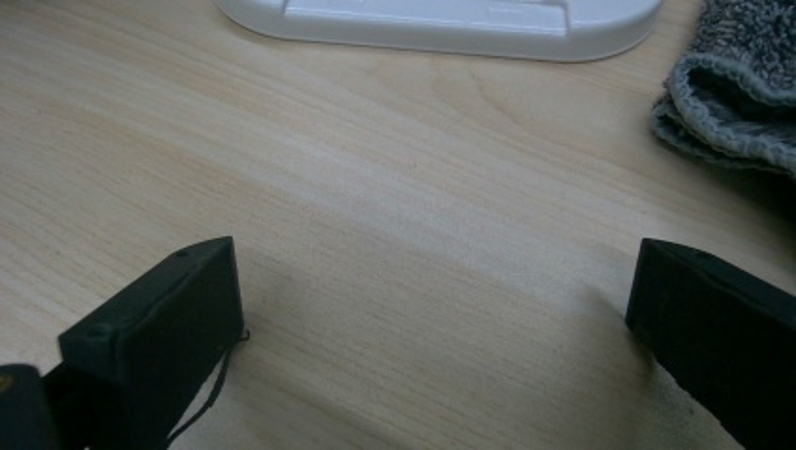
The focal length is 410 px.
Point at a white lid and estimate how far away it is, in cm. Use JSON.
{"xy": [560, 30], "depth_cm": 13.0}
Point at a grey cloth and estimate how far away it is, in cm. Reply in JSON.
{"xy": [725, 107], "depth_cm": 10.3}
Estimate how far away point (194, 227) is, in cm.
11.0
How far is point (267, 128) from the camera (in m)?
0.125
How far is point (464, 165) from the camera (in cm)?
11.8
